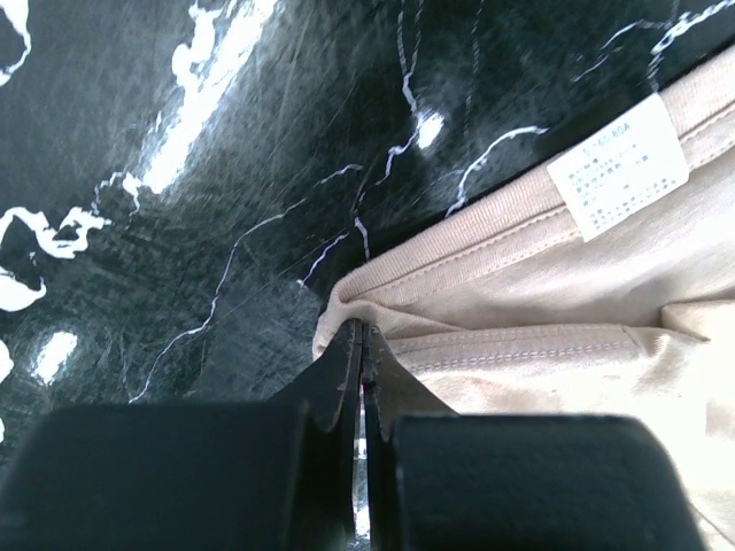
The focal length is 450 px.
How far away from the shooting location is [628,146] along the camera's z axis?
0.120 m

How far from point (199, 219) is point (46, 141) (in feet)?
0.140

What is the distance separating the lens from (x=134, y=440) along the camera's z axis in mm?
33

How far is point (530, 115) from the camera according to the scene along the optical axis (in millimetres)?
118

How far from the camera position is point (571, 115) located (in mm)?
118

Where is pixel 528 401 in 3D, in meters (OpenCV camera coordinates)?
(0.058, 0.044, 0.163)

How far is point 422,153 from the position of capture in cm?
12.2

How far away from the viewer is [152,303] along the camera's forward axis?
0.477 ft

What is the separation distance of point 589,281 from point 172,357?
5.59 inches

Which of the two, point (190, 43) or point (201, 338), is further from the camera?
point (201, 338)

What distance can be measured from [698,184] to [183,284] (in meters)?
0.155

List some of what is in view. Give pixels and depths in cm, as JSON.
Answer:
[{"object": "floppy tan shirt", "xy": [574, 299], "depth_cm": 14.4}]

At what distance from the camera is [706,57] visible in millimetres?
112

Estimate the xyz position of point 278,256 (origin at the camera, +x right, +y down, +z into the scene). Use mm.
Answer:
(-28, -7, 138)

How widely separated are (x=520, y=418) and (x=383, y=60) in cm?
10.0

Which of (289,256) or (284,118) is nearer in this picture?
(284,118)

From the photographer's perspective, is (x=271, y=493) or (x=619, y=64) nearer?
(x=271, y=493)

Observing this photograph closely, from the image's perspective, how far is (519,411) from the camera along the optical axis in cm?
16.6
